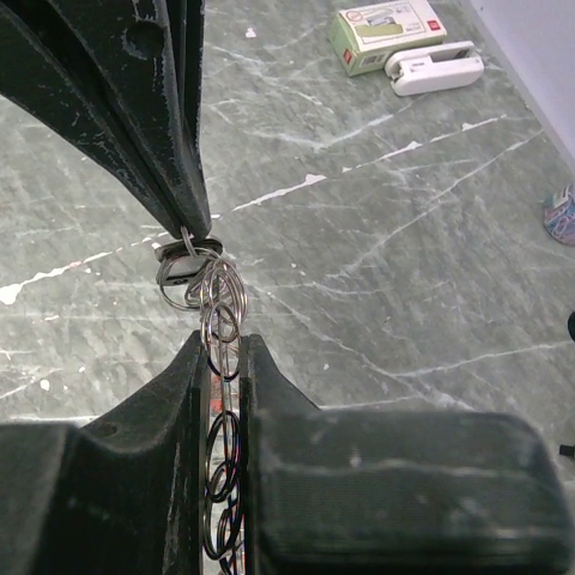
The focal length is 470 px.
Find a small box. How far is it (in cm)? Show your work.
Location: (367, 35)
Edges: (333, 46), (439, 20)
Apparent size = sqrt((439 - 333)^2 + (46 - 20)^2) = 109 px
Physical size ≈ 11.6 cm
Distance from the camera = focal length * physical size / apparent size = 470 * 11.6 / 109 = 50.0 cm
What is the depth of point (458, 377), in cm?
41.8
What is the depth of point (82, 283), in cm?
38.7
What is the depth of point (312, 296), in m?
0.42
